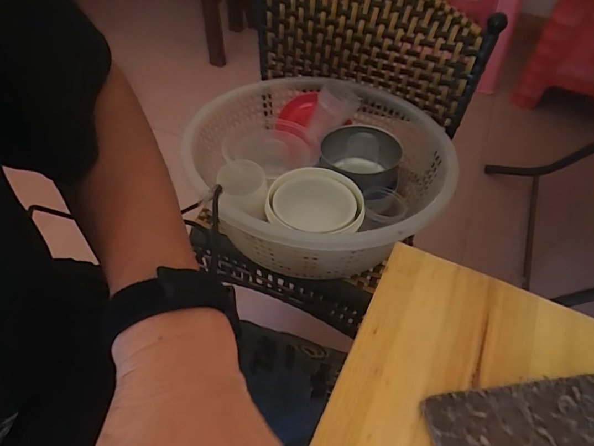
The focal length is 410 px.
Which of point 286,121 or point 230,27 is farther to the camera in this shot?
point 230,27

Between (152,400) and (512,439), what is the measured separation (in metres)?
0.220

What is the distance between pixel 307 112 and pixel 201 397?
553 millimetres

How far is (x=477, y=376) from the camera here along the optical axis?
0.960ft

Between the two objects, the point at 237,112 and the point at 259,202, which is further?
the point at 237,112

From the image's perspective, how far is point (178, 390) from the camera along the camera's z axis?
18.1 centimetres

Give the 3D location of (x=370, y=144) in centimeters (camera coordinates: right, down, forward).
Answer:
(11.4, -12.1, 64.1)

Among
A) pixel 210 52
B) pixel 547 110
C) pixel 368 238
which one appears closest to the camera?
pixel 368 238

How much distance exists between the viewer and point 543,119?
4.536 ft

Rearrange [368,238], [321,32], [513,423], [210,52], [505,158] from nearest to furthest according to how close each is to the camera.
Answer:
[513,423] → [368,238] → [321,32] → [505,158] → [210,52]

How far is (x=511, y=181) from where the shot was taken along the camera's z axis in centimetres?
116.3

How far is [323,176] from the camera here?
0.583 metres

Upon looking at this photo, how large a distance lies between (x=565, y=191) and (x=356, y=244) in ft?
2.854

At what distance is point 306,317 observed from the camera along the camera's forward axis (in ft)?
2.053

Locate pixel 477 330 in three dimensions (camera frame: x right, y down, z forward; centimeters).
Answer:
(13.8, 8.2, 31.5)

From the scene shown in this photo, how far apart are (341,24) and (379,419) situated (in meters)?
0.557

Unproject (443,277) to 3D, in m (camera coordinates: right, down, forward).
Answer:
(0.120, 0.045, 0.339)

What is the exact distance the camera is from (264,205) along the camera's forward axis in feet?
1.706

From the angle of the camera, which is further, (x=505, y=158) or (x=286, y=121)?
(x=505, y=158)

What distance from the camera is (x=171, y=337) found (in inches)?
7.72

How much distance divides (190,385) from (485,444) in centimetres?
18.8

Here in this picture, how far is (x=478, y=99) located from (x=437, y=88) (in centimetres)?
88.8

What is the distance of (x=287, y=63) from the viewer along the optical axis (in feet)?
2.319
